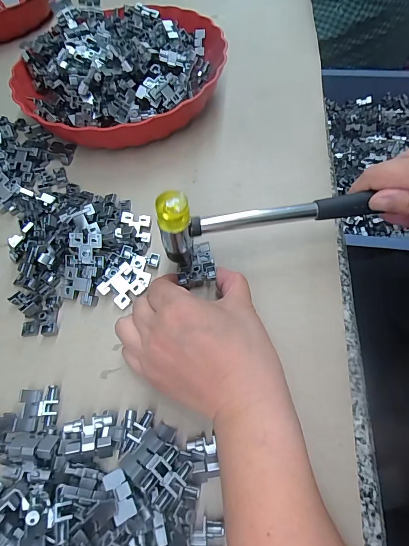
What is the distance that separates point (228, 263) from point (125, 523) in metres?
0.190

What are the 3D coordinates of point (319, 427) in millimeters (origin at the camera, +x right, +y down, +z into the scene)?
(76, 102, 222)

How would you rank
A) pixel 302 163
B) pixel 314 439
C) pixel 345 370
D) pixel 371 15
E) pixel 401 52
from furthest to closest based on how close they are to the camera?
pixel 401 52
pixel 371 15
pixel 302 163
pixel 345 370
pixel 314 439

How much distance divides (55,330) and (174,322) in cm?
12.5

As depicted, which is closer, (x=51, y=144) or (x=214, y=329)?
(x=214, y=329)

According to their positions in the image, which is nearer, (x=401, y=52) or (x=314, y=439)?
(x=314, y=439)

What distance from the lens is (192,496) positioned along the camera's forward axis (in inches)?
7.98

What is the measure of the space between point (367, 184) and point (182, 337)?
0.582ft

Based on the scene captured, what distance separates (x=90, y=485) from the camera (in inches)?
7.93

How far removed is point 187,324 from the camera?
194 millimetres

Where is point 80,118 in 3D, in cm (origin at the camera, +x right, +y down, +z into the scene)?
(-13.6, -16.9, 35.6)

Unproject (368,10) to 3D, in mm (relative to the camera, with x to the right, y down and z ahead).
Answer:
(352, -561, 701)

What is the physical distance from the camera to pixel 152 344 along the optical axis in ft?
0.668

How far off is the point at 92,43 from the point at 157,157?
0.154 metres

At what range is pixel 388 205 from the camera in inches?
9.38

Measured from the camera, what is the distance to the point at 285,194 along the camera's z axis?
32.9 cm

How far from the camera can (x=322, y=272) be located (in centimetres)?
27.6

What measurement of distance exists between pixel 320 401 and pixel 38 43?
0.475 meters

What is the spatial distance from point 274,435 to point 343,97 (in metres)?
0.719

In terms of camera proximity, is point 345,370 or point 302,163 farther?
point 302,163

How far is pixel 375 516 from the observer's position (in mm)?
200

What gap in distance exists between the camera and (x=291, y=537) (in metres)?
0.152

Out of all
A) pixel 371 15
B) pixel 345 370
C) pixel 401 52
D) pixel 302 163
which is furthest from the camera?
pixel 401 52
